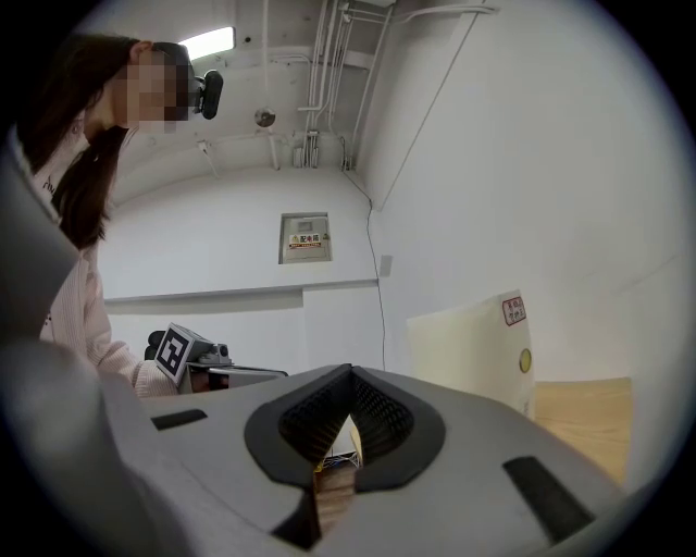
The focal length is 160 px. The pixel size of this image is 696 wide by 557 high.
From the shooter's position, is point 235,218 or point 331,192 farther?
point 331,192

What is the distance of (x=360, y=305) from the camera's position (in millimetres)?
1309

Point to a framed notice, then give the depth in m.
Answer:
(306, 237), 1.438 m

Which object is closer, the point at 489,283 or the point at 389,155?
the point at 489,283

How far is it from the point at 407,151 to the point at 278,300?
1.50m

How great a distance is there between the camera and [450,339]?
0.762ft

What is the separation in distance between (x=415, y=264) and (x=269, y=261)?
3.717 ft

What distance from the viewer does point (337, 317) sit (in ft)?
4.10

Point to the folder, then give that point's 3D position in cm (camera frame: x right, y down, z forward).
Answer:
[479,348], at (17.4, 9.1, 17.9)

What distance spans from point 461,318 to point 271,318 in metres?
1.31

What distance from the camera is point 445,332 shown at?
245mm

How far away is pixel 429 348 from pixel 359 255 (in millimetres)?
1195

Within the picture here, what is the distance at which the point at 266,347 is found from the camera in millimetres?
1150

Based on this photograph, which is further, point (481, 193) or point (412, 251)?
point (412, 251)

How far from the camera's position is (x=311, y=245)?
1420 mm

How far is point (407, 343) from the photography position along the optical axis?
1119 millimetres

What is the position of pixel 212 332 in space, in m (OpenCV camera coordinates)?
(-1.133, 0.427, 1.107)

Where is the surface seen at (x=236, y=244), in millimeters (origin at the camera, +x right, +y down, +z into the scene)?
(-1011, -329, 1295)

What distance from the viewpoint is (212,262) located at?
3.940 ft
